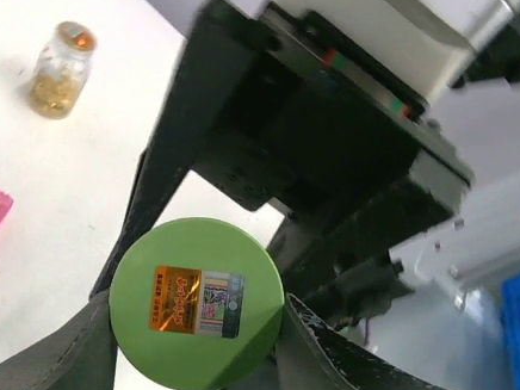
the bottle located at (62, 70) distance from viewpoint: 46.2cm.
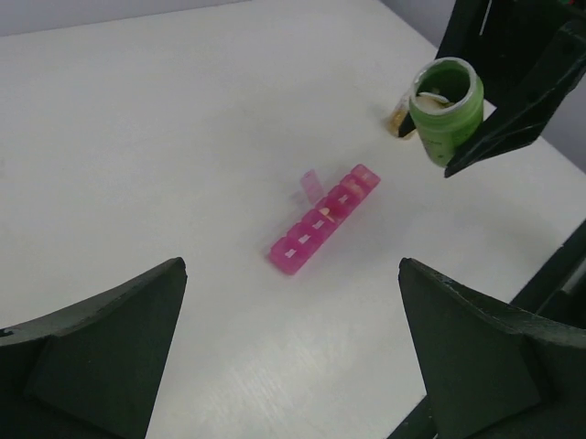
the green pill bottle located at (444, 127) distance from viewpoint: 25.1cm.
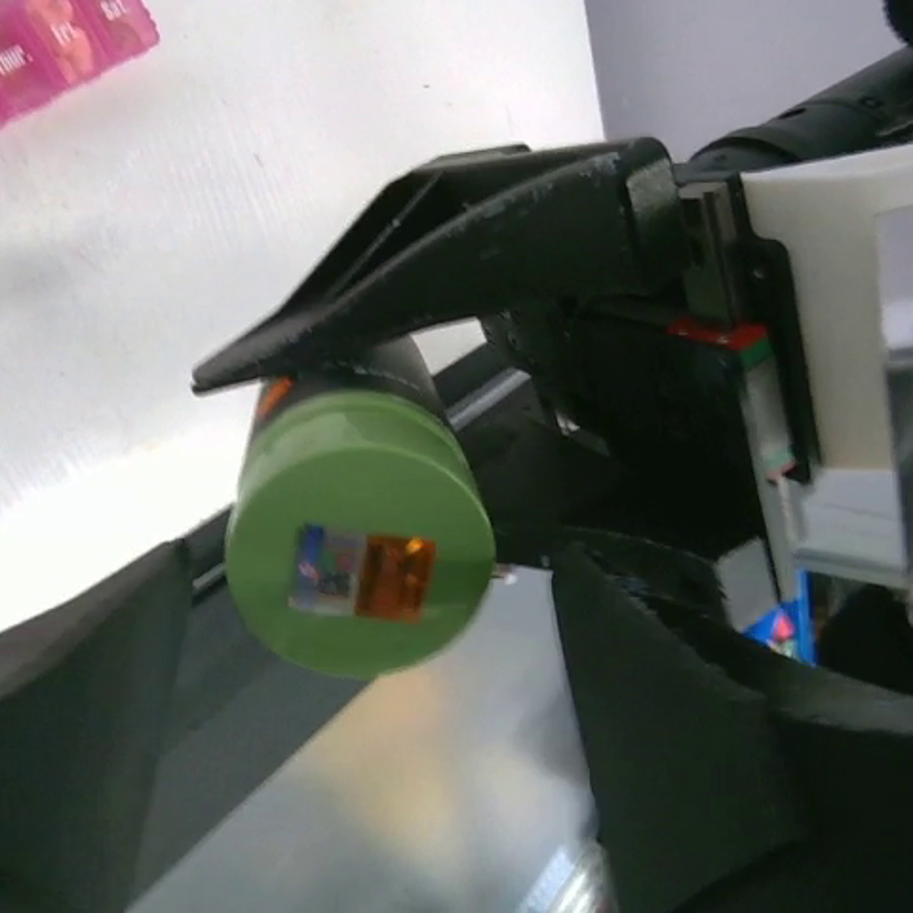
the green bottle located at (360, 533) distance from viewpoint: 13.4cm.
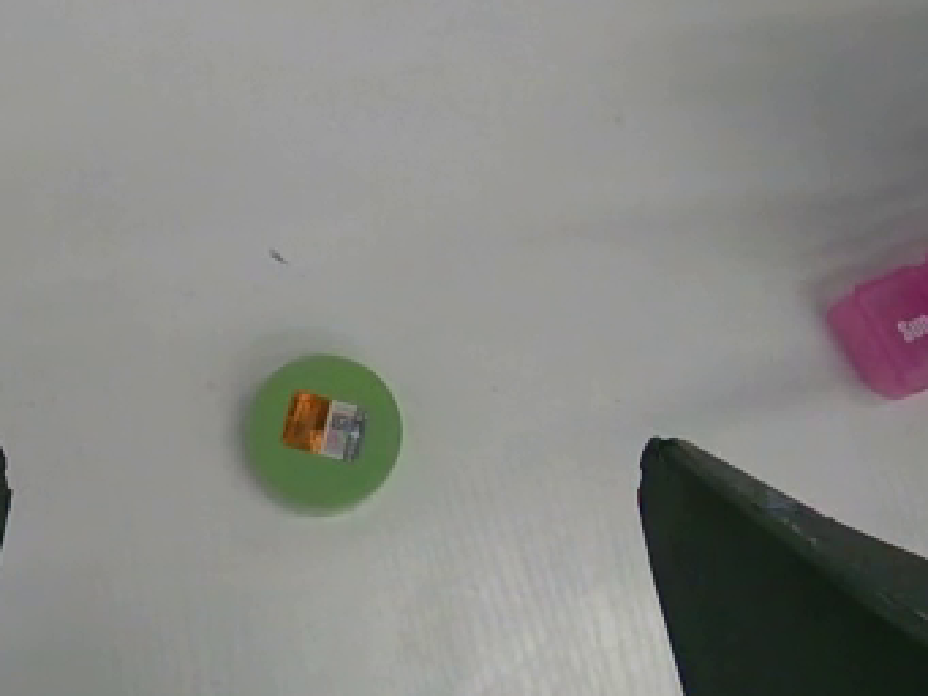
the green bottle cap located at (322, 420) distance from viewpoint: 33.1cm.
